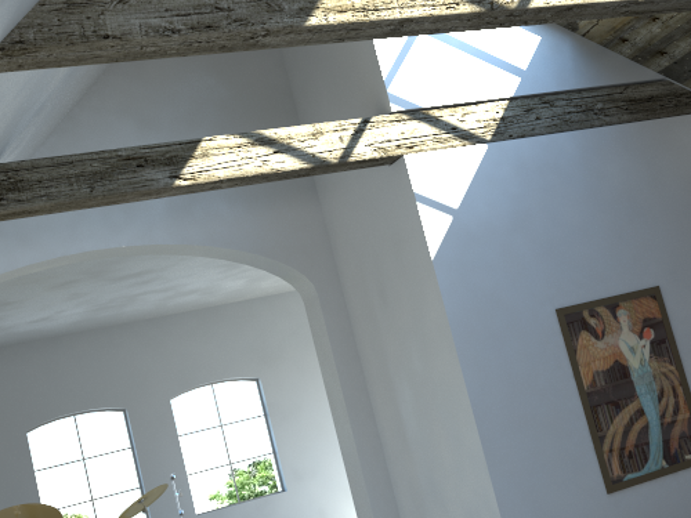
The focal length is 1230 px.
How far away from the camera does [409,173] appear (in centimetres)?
665

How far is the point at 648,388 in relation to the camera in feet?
22.5

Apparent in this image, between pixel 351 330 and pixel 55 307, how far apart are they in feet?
12.6

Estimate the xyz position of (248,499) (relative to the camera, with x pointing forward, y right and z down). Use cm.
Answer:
(1260, -97, 242)

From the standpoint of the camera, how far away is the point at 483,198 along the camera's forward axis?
22.2ft

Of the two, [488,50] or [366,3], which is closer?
[366,3]

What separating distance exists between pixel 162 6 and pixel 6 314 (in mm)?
6680

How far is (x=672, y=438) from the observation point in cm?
684

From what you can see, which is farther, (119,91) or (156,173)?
(119,91)

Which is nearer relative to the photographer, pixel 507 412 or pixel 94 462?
pixel 507 412

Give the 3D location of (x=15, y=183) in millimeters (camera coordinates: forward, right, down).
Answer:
(5903, -1532, -358)

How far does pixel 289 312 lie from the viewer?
13.1 m

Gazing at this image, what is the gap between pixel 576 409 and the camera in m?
6.67

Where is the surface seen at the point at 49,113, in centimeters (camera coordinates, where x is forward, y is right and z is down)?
(650, -152, -75)

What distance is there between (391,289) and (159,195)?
1532 millimetres

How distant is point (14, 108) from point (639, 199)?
12.0 ft

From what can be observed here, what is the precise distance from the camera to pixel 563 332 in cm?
675

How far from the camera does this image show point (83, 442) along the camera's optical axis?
12175 mm

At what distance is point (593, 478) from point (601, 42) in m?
2.62

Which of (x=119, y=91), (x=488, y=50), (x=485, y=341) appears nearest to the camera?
(x=485, y=341)

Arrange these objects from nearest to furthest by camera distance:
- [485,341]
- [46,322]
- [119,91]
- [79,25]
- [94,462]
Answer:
[79,25] → [485,341] → [119,91] → [46,322] → [94,462]

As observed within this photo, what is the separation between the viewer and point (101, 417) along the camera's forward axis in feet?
40.3

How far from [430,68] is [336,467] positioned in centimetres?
689
